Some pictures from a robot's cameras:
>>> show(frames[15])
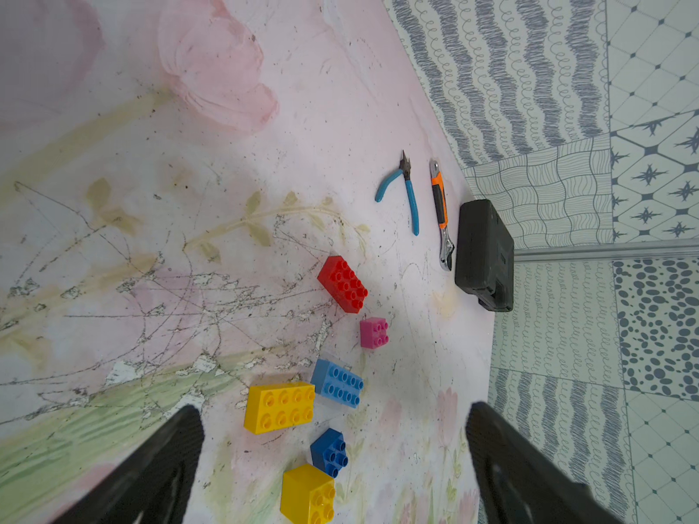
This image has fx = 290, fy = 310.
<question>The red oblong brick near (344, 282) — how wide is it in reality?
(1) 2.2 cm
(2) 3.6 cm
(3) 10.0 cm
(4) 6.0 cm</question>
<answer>(2)</answer>
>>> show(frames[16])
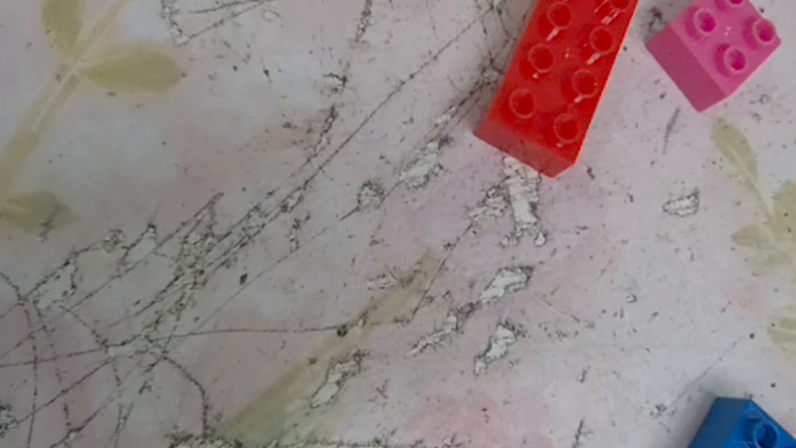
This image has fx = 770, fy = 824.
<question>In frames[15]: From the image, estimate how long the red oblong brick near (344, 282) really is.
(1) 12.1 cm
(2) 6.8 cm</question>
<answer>(2)</answer>
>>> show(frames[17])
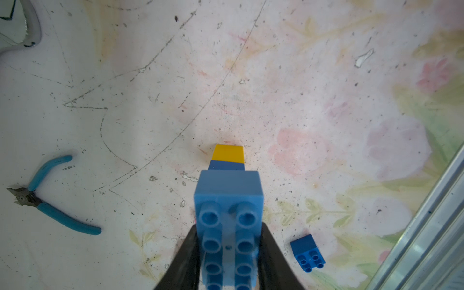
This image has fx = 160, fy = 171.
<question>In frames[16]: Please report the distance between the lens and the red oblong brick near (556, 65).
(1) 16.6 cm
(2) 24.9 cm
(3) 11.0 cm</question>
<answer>(2)</answer>
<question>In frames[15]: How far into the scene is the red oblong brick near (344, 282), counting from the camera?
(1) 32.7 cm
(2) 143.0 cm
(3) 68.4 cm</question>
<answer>(1)</answer>
